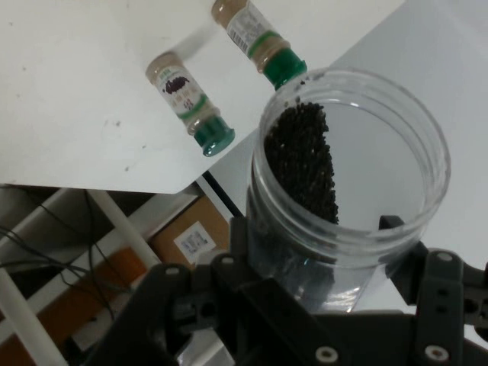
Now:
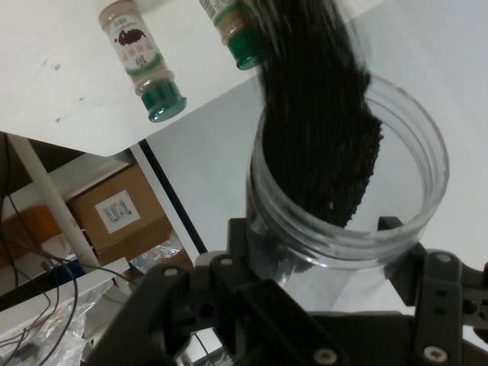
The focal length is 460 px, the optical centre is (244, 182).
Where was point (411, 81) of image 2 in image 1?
[462, 63]
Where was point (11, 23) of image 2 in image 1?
[73, 95]
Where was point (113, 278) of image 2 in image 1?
hidden
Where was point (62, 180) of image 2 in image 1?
[139, 221]
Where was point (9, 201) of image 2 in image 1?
[96, 249]
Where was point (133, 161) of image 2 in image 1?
[201, 192]
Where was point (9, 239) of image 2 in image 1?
[102, 283]
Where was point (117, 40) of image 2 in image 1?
[164, 90]
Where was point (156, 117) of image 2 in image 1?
[210, 152]
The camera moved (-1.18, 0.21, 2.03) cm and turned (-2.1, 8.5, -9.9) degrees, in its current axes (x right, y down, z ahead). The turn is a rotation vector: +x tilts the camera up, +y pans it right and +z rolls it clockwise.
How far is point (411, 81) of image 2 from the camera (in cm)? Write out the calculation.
In image 1: (462, 63)
Lens distortion: small
Corrected for the turn = (462, 63) rotated by (2.1, -8.5, 9.9) degrees = (402, 84)
Parallax in x = 402 - 411 = -9 px, too small to triangulate
Estimated depth ≈ 101.7 cm
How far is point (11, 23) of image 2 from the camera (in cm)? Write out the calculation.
In image 1: (73, 95)
Lens distortion: small
Corrected for the turn = (73, 95) rotated by (2.1, -8.5, 9.9) degrees = (9, 34)
Parallax in y = 34 - 23 = 11 px
Pixels from centre = 34 - 182 = -148 px
Depth = (focal length * move down - pixels from centre * move ahead) / parallax = (460 * 0.21 - (-148) * 2.03) / 11 = (96.6 - (-300.44)) / 11 = 397.04 / 11 = 36.1 cm
